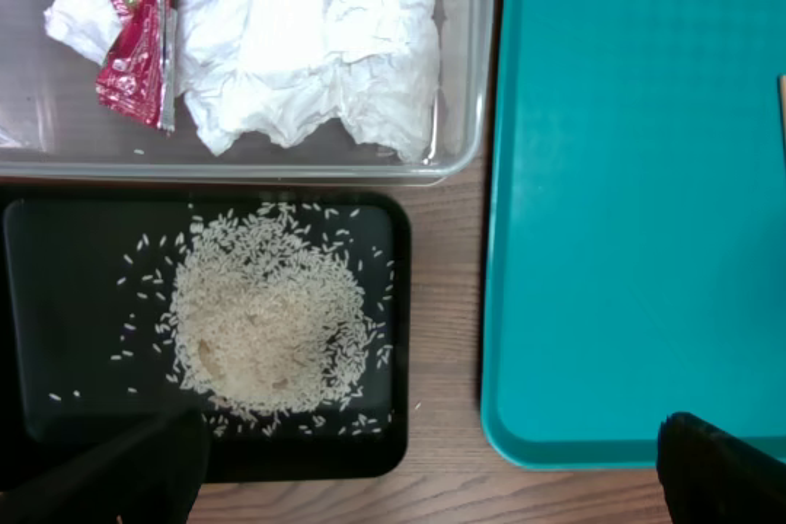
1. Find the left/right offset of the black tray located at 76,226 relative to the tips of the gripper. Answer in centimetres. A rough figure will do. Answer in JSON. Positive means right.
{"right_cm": -23}
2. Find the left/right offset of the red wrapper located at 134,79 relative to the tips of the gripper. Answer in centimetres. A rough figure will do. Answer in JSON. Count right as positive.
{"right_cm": -16}
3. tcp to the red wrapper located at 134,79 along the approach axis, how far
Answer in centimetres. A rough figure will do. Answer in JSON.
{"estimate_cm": 20}
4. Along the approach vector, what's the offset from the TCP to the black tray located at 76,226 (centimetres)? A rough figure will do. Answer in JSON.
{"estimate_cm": 21}
